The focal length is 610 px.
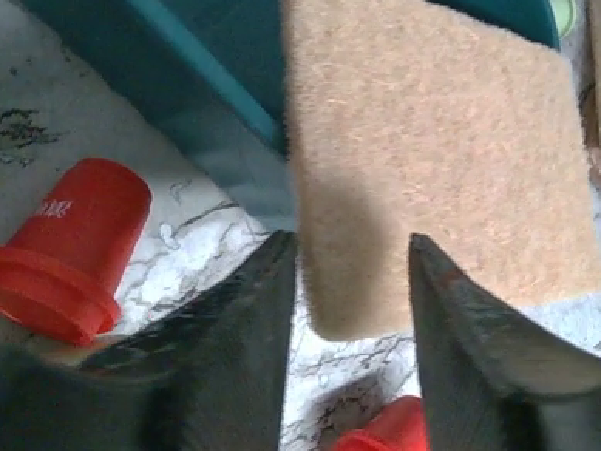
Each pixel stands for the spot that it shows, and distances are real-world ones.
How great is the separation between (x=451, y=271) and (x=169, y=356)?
0.058 meters

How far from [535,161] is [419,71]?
0.063 m

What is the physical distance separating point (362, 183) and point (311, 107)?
0.023m

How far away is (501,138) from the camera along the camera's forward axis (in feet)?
0.641

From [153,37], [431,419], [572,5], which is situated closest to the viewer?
[431,419]

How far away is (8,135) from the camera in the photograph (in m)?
0.176

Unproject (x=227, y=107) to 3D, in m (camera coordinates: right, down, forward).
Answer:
(-0.017, -0.029, 0.147)

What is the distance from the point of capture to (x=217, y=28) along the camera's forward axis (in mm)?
218

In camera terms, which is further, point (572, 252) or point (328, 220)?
point (572, 252)

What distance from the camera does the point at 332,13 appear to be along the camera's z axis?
0.504 ft

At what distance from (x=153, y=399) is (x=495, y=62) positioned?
0.592 ft

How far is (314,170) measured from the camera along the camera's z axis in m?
0.143

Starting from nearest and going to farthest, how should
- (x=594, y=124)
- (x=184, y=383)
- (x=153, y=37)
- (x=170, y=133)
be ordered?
(x=184, y=383) → (x=153, y=37) → (x=170, y=133) → (x=594, y=124)

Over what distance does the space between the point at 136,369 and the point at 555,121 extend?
19.6 cm

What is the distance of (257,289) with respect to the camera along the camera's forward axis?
106mm

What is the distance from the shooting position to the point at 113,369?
0.072m

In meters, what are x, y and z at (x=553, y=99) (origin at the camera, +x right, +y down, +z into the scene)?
(0.098, -0.048, 0.222)

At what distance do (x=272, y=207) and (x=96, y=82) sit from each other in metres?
0.068

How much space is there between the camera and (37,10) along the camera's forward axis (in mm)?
174

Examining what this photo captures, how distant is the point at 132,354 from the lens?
80 mm

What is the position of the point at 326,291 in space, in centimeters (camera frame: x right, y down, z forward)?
(0.6, 1.5, 14.0)

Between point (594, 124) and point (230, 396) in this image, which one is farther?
point (594, 124)

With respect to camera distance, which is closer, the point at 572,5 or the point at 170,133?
the point at 170,133
